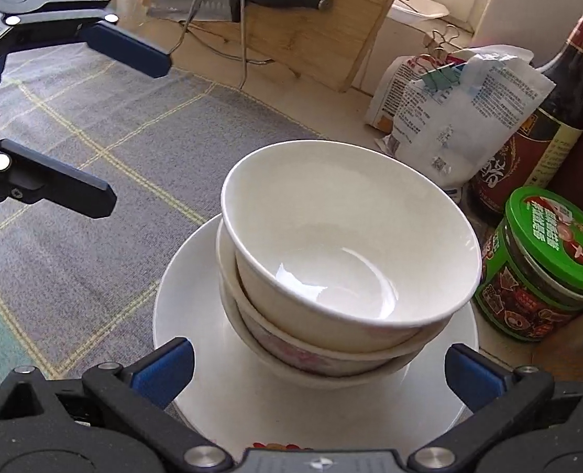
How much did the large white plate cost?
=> I can't tell what the plate cost from this photo.
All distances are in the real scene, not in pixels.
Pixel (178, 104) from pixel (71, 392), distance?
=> Best guess: 366 millimetres.
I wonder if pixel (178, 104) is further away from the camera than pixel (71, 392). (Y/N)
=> Y
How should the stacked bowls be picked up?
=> Grip them gently and keep the stack level, since the bowls look breakable and could slide apart.
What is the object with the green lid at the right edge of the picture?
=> It is a jar with a green lid and a printed label.
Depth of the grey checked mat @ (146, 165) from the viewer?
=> Roughly 325 millimetres from the viewpoint.
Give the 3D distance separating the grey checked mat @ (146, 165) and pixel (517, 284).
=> approx 312 millimetres
